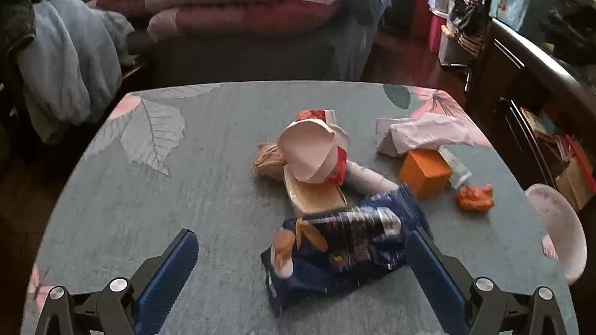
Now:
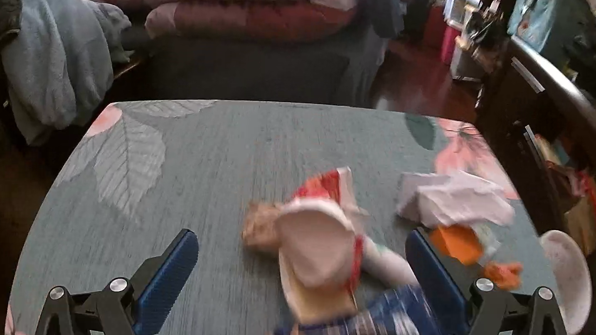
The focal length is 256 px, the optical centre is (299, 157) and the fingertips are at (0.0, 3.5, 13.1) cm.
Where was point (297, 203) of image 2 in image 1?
[293, 123]
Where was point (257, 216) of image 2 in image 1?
[265, 151]
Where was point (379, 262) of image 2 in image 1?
[362, 176]
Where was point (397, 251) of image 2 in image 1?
[377, 172]
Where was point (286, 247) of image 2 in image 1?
[288, 159]
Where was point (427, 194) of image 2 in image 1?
[397, 128]
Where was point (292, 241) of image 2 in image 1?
[292, 152]
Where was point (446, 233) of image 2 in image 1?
[415, 155]
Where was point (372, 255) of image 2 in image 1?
[356, 171]
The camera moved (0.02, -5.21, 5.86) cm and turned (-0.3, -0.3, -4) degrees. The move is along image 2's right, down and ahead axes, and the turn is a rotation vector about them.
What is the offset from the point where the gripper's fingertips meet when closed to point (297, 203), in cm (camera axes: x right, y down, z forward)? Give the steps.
Match in image 1: (293, 123)
Lens distortion: small
With the camera's turn undone = (293, 123) rotated by (0.3, 0.3, 4) degrees = (297, 121)
Disparity in y = 121 - 203 = -82 px
Pixels from centre = 121 - 157 = -36 px
Depth = (focal length * move down - pixels from centre * move ahead) / disparity = (256 * (-5.21) - (-36) * 5.86) / (-82) = (-1333.76 - (-210.96)) / (-82) = -1122.8 / (-82) = 13.7 cm
Right of the camera = (x - centre x) * depth / focal length = (297 - 299) * 13.7 / 256 = -0.1 cm
Down from the camera = (y - centre y) * depth / focal length = (203 - 157) * 13.7 / 256 = 2.5 cm
Offset = (right, down, depth) - fingertips = (-0.1, 2.5, 13.7) - (0.0, 3.5, 13.1) = (-0.1, -1.0, 0.6) cm
Between the fingers? maybe
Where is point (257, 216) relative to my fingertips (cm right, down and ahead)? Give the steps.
Match in image 1: (265, 151)
Lens distortion: small
With the camera's turn undone = (265, 151) rotated by (0.3, 0.3, 4) degrees = (267, 147)
Disparity in y = 147 - 216 = -69 px
Pixels from centre = 147 - 157 = -10 px
Depth = (focal length * move down - pixels from centre * move ahead) / disparity = (256 * (-5.21) - (-10) * 5.86) / (-69) = (-1333.76 - (-58.6)) / (-69) = -1275.16 / (-69) = 18.5 cm
Right of the camera = (x - centre x) * depth / focal length = (257 - 299) * 18.5 / 256 = -3.0 cm
Down from the camera = (y - centre y) * depth / focal length = (216 - 157) * 18.5 / 256 = 4.3 cm
Offset = (right, down, depth) - fingertips = (-3.0, 4.3, 18.5) - (0.0, 3.5, 13.1) = (-3.0, 0.8, 5.4) cm
Between the fingers? no
